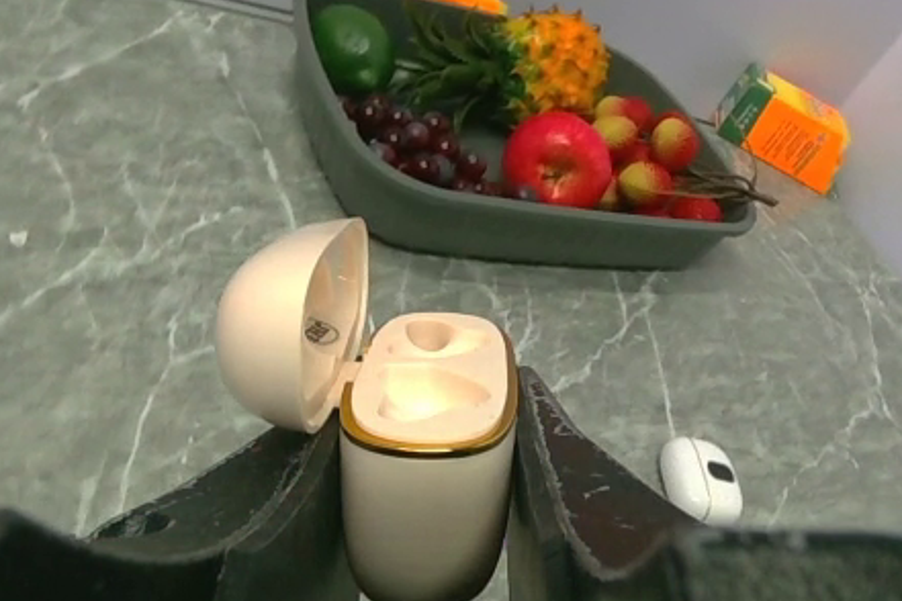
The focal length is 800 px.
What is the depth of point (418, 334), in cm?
13.1
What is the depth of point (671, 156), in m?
0.610
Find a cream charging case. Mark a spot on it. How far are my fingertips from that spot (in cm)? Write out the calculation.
Where the fingertips would meet: pixel (444, 380), depth: about 14.9 cm
Cream charging case: pixel (426, 403), depth: about 11.0 cm
Ahead = object depth - fingertip depth = 11.0 - 14.9 = -3.9 cm
Right of the fingertips: about -0.1 cm
Down from the fingertips: about -0.1 cm
Total distance = sqrt(ahead^2 + right^2 + down^2) = sqrt((-3.9)^2 + (-0.1)^2 + (-0.1)^2) = 3.9 cm
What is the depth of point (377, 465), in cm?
9.8
